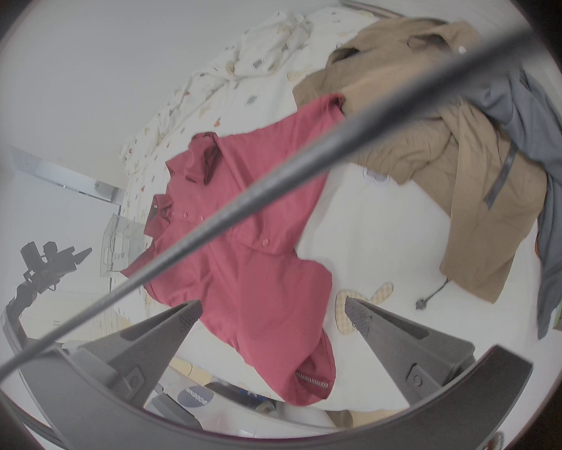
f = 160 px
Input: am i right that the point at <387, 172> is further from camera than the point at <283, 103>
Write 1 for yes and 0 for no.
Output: 0
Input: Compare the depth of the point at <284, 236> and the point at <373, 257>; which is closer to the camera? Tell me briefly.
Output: The point at <373, 257>, I think.
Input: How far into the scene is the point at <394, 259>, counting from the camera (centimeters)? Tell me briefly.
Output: Estimated at 17.9 centimetres.
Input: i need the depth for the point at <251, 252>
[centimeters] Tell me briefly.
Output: It's 24.8 centimetres away.
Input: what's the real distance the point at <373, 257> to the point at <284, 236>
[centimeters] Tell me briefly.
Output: Roughly 12.5 centimetres.
